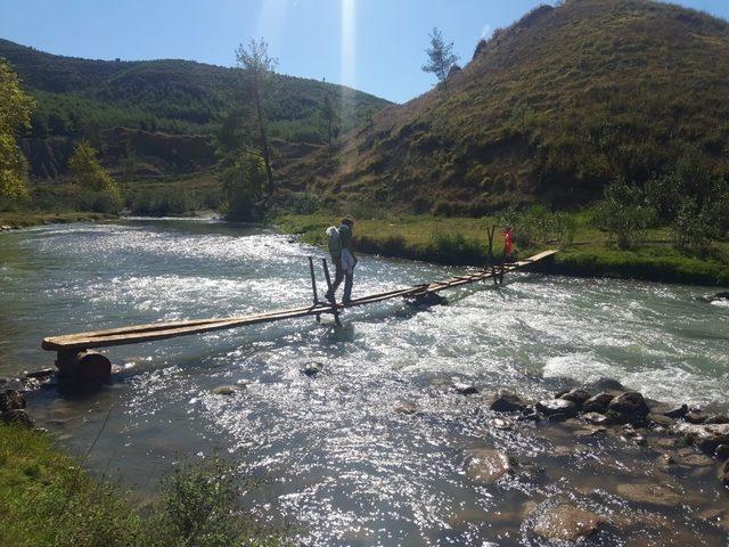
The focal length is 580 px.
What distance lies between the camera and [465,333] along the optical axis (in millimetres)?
18219

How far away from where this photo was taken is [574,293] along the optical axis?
24188mm

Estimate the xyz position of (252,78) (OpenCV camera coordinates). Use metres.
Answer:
(-14.21, -24.74, 73.50)

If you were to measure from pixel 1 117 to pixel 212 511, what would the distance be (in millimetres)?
22774

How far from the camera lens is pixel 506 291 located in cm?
2511

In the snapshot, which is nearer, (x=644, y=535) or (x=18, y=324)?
(x=644, y=535)

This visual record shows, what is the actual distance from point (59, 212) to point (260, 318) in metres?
71.6

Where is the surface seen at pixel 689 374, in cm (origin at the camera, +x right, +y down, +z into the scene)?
(781, 242, 1395)

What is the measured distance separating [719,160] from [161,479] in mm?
43825

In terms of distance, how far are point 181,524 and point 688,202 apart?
107ft

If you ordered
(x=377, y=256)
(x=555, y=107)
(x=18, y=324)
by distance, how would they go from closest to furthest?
(x=18, y=324), (x=377, y=256), (x=555, y=107)

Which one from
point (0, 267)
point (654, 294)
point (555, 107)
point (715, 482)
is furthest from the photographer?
point (555, 107)

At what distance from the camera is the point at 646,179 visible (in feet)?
137

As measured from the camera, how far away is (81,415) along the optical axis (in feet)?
38.4

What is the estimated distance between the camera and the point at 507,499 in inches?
337

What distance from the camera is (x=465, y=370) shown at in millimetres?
14508

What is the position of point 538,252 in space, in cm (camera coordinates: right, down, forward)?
(968, -117, 3234)

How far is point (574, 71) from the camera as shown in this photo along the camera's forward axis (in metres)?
64.9

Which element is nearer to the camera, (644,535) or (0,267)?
(644,535)

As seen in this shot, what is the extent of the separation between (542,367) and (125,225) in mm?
59012

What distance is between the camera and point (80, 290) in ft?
82.1

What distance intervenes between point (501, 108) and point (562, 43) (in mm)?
21424

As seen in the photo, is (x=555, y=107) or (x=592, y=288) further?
(x=555, y=107)
